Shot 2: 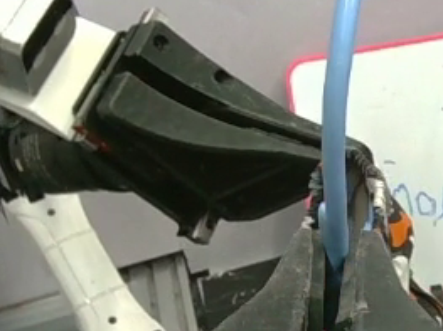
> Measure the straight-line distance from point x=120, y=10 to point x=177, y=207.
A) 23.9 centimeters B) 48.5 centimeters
B) 48.5 centimeters
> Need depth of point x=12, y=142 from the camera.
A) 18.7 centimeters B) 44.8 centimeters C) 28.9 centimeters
B) 44.8 centimeters
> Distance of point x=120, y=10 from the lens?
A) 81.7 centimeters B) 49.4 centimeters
A) 81.7 centimeters
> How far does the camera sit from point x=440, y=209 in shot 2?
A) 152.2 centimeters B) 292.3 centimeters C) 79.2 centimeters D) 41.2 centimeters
C) 79.2 centimeters
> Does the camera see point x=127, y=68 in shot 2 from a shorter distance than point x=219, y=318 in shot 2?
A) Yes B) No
A) Yes
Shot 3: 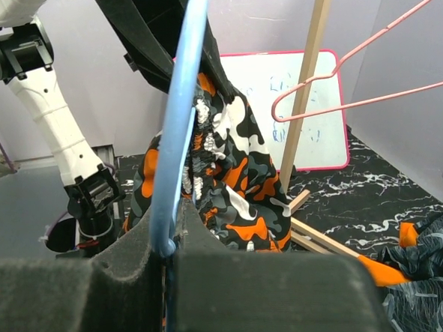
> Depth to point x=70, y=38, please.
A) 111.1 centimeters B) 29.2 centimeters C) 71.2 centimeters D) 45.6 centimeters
C) 71.2 centimeters
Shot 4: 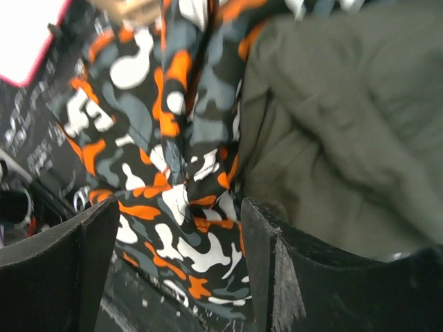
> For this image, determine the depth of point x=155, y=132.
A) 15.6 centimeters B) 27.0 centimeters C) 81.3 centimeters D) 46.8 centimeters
B) 27.0 centimeters
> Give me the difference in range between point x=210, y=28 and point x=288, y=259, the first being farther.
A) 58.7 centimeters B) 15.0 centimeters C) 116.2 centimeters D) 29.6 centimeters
B) 15.0 centimeters
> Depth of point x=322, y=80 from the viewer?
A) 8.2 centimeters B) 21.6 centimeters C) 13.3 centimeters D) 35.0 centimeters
B) 21.6 centimeters
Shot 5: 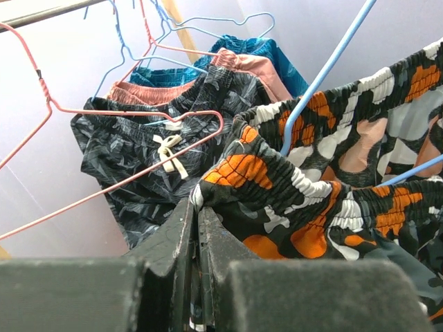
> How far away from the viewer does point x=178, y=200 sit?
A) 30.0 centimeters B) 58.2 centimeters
B) 58.2 centimeters
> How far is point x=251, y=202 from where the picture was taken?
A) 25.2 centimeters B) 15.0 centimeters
B) 15.0 centimeters
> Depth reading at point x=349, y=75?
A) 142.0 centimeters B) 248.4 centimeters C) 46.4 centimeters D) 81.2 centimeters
D) 81.2 centimeters
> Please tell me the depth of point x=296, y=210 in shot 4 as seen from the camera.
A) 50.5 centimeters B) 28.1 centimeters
B) 28.1 centimeters
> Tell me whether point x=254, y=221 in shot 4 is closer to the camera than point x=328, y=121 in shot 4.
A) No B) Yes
B) Yes
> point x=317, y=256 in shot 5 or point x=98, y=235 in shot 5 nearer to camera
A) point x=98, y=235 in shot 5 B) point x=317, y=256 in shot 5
B) point x=317, y=256 in shot 5
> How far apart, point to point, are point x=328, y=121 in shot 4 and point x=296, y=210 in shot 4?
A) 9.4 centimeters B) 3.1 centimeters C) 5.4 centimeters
A) 9.4 centimeters
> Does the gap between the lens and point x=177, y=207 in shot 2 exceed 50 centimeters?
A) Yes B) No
B) No
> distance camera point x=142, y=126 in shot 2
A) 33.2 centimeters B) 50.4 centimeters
A) 33.2 centimeters
